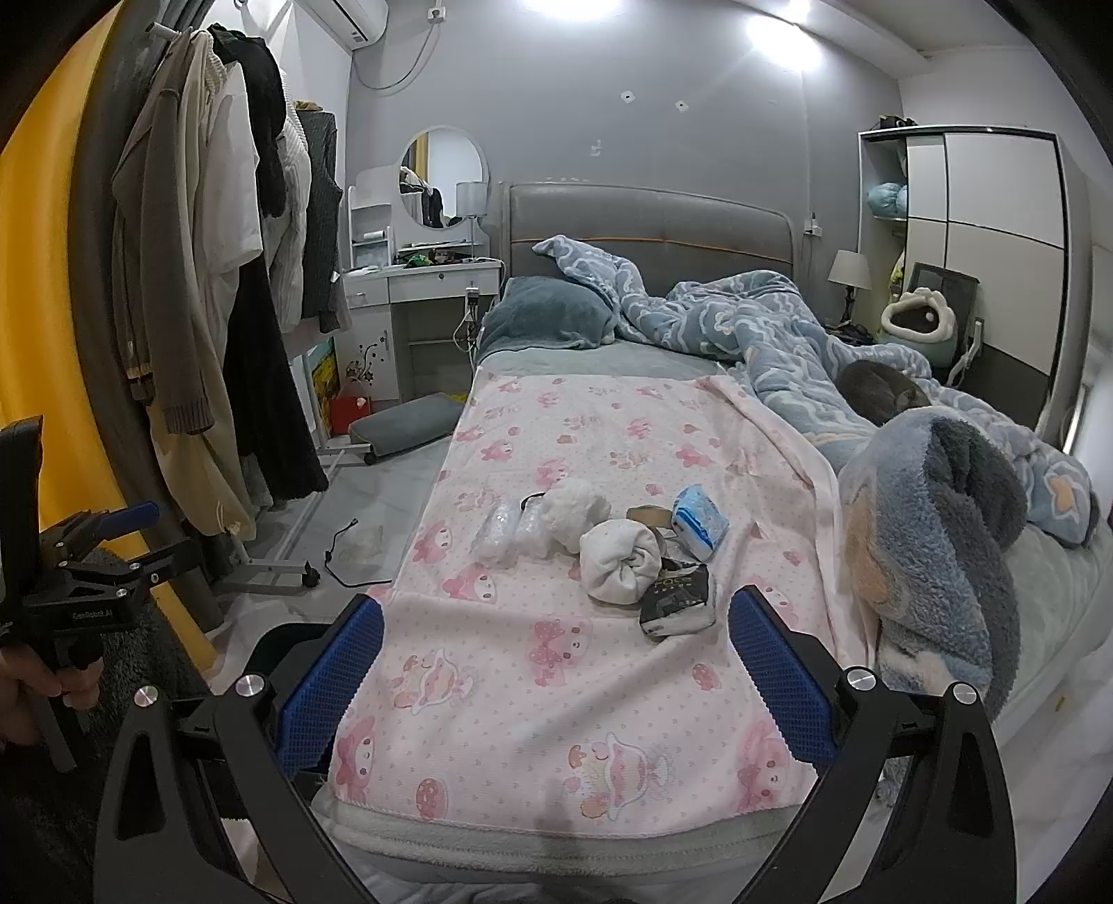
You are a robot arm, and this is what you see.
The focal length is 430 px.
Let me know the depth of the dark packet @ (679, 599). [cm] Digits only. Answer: 29.2
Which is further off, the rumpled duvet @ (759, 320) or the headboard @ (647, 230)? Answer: headboard
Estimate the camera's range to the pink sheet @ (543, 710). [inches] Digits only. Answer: 9.4
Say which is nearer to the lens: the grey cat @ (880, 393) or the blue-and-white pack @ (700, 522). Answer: blue-and-white pack
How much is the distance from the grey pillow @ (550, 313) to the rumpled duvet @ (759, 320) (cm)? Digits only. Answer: 61.2
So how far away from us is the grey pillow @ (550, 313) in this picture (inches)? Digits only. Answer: 47.7
